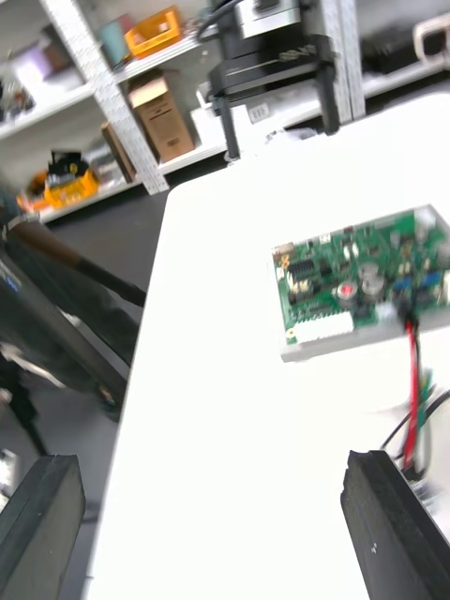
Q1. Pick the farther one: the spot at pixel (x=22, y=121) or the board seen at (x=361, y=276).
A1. the spot at pixel (x=22, y=121)

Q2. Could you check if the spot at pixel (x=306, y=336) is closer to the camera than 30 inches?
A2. yes

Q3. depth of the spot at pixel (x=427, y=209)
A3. 16 inches.

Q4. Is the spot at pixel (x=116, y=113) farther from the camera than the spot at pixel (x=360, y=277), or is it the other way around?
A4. My answer is the spot at pixel (x=116, y=113).

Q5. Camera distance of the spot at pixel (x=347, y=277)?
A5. About 15 inches.

